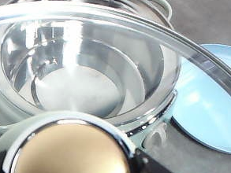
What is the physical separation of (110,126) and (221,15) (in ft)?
2.102

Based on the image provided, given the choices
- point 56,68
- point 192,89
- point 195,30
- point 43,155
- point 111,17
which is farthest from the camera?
point 195,30

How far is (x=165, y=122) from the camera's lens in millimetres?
438

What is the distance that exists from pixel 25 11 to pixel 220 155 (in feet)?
1.333

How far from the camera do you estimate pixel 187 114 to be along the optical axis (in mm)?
556

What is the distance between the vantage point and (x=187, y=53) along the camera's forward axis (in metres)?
0.211

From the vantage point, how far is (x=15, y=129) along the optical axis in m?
0.132

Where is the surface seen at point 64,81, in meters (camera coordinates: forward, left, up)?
(0.448, 0.064, 0.007)

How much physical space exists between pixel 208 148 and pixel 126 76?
0.170m

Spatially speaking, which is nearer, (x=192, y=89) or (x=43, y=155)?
(x=43, y=155)

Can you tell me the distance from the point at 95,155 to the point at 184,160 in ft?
1.385

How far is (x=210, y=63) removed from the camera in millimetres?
203

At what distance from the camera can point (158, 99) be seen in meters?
0.422

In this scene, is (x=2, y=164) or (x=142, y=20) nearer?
(x=2, y=164)

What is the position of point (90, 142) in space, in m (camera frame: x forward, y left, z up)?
(0.115, 0.008, -0.018)

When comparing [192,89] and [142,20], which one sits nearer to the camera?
[142,20]

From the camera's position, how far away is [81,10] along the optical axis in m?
0.210

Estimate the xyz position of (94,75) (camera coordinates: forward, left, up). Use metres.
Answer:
(0.464, 0.026, 0.014)

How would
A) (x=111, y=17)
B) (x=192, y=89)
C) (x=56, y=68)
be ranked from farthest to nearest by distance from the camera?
1. (x=192, y=89)
2. (x=56, y=68)
3. (x=111, y=17)

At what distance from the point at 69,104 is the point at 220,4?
428 millimetres

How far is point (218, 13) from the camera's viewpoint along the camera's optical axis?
0.714 metres

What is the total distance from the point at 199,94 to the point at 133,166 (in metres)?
0.480

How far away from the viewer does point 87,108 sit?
444 millimetres
